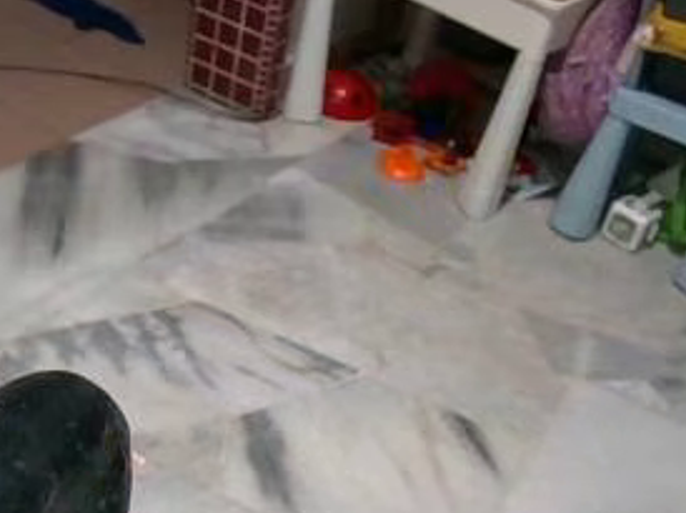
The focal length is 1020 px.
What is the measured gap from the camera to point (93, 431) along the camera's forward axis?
9.1cm

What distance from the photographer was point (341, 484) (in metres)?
1.209

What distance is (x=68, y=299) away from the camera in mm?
1376

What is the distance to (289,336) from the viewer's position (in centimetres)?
141.1

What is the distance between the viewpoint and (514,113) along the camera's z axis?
5.511ft

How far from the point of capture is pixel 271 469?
1.204 meters

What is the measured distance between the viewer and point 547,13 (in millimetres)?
1592

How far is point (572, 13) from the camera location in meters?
1.631
